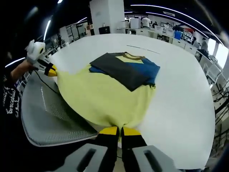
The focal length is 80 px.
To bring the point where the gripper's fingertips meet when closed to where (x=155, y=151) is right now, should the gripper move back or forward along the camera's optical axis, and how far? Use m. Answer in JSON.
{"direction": "back", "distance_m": 0.082}

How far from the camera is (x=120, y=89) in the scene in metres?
0.23

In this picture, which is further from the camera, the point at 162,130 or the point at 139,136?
the point at 162,130

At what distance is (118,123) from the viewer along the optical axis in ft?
0.39

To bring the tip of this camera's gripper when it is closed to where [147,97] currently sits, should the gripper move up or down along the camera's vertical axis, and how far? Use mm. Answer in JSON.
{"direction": "up", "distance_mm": 39}

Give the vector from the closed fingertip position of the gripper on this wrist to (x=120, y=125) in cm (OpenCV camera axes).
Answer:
(-0.8, 0.1, -1.1)

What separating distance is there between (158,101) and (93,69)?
0.960 ft

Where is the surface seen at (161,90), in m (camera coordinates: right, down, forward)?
(0.149, -0.003, 0.233)

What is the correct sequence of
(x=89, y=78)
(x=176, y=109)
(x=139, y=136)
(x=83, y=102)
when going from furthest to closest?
(x=89, y=78) > (x=176, y=109) > (x=83, y=102) > (x=139, y=136)

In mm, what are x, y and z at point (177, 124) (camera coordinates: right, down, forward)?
(171, 94, 155)

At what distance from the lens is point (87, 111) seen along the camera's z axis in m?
0.14

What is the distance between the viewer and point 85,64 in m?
0.38

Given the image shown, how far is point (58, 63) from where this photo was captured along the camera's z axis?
1.647 feet

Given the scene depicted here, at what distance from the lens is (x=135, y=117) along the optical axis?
0.18m

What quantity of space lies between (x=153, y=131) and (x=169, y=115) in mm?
68

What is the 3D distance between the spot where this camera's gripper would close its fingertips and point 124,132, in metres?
0.04

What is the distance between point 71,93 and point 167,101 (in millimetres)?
281

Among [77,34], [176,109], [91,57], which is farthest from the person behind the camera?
[77,34]

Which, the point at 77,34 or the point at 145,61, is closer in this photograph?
the point at 145,61

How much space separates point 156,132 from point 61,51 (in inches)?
61.67

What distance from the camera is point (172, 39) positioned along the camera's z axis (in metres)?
1.35

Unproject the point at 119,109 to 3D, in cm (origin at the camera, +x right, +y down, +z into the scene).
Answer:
(0.3, 4.2, 17.8)

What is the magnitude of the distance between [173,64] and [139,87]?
1.001 feet

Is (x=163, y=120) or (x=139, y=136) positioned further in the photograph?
(x=163, y=120)

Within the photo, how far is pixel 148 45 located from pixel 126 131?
68.5 centimetres

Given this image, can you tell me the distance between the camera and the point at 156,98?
0.22 m

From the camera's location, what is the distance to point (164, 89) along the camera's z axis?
235 millimetres
